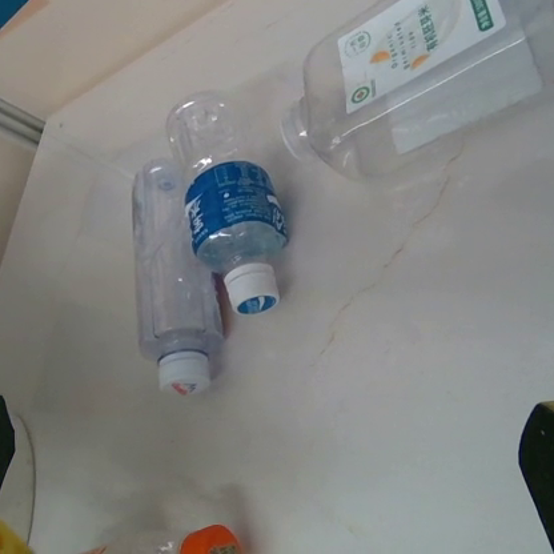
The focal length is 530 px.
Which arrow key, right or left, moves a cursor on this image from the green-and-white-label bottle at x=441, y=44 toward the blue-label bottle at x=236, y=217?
left
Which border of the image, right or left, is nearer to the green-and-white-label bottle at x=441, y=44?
right
